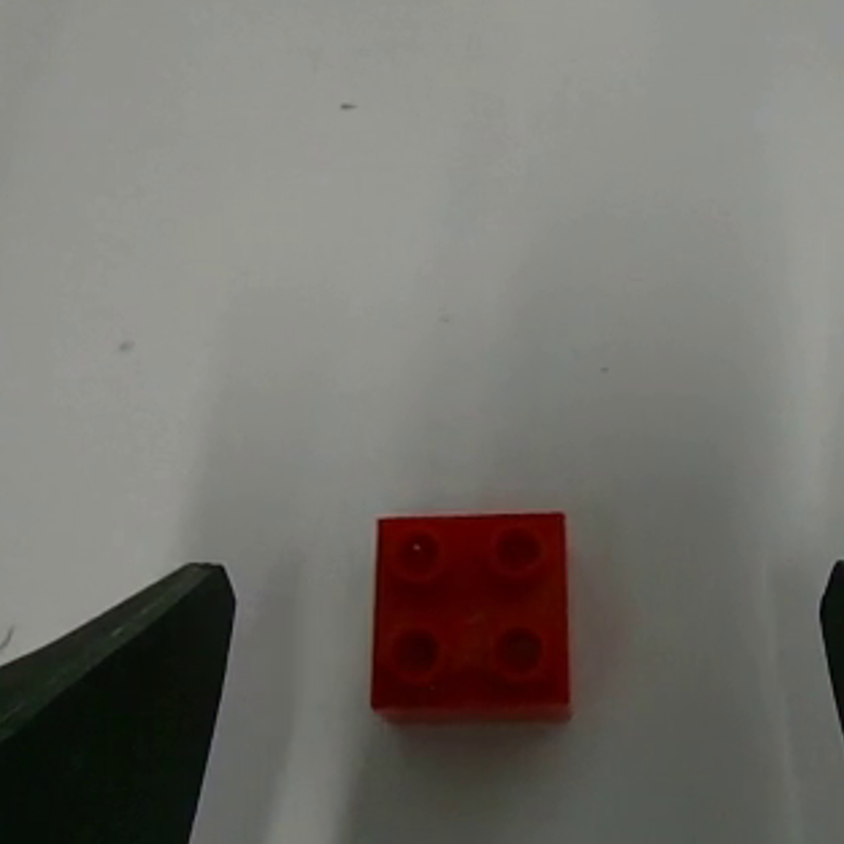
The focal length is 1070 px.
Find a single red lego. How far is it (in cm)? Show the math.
Position in the image: (474, 615)
Edge pixels: (470, 515), (470, 718)
Apparent size = 718 - 515 = 203 px
Actual size ≈ 3.2 cm
Distance = focal length * actual size / apparent size = 1070 * 3.2 / 203 = 16.9 cm
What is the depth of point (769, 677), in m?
0.18
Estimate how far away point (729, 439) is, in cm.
19.9
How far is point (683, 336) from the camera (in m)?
0.21
